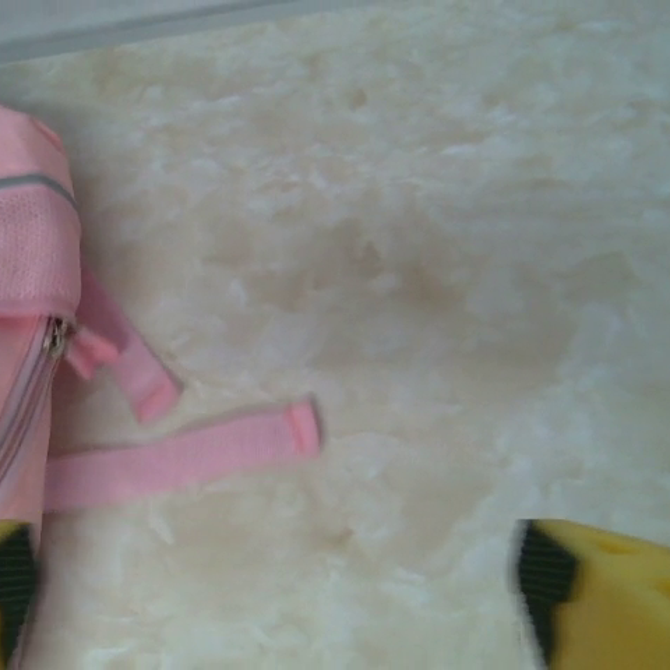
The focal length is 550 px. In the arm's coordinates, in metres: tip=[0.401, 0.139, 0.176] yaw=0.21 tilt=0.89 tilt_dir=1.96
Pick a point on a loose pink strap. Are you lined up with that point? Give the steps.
Loose pink strap: pixel (191, 454)
Spot straight below the gripper: (357, 570)
Error right in the image ≈ -0.079 m
Error up in the image ≈ 0.056 m
Image right, in the arm's axes = (cos(yaw), sin(yaw)) = (cos(0.21), sin(0.21)) = (0.978, 0.208)
Image up, in the arm's axes = (-sin(yaw), cos(yaw)) = (-0.208, 0.978)
Move = error right × image right + error up × image up = -0.079 × (0.978, 0.208) + 0.056 × (-0.208, 0.978) = (-0.089, 0.038) m
Goal = tip + move = (0.401, 0.139) + (-0.089, 0.038) = (0.312, 0.177) m
Distance to move = √((-0.089)² + 0.038²) = 0.097 m
Lined up (within 0.02 m)? 0.097 ≥ 0.02, so no
